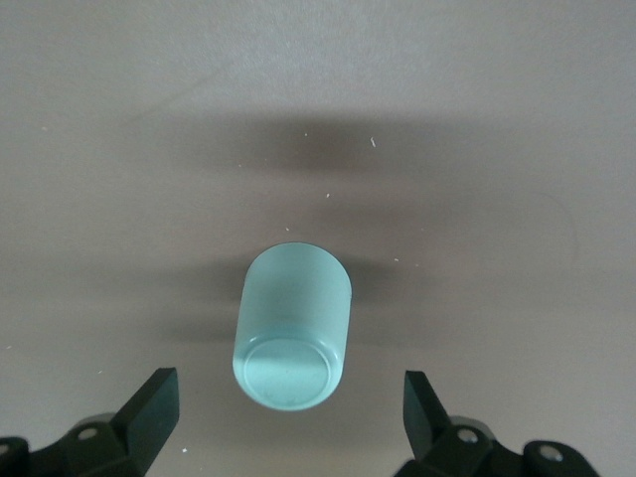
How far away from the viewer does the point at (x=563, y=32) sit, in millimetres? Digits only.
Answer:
206
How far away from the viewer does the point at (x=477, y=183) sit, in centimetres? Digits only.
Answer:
23.7
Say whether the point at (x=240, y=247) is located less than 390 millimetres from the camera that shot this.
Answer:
yes
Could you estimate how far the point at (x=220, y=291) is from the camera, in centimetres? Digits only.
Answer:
26.8
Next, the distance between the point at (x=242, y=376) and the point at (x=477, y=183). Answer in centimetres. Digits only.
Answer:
17.7
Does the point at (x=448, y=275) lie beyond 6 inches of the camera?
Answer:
yes
